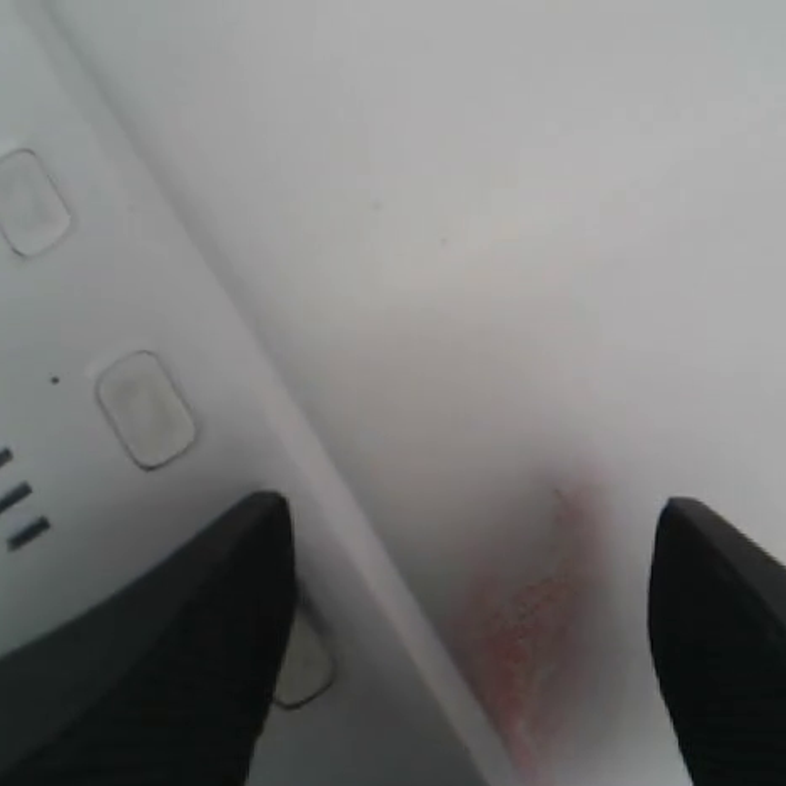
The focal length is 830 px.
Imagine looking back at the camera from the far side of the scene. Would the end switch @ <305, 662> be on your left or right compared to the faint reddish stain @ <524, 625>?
right
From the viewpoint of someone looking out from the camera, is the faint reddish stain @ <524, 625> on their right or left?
right
